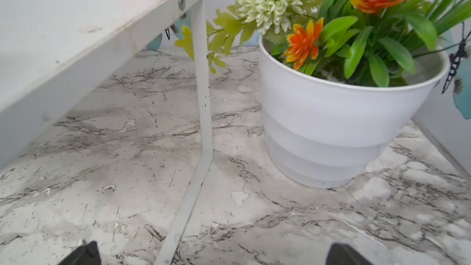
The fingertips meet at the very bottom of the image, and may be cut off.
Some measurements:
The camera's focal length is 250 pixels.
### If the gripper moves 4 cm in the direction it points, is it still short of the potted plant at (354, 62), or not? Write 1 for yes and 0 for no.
1

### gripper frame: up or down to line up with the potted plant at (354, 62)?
Up

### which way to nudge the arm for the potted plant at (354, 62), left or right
Right

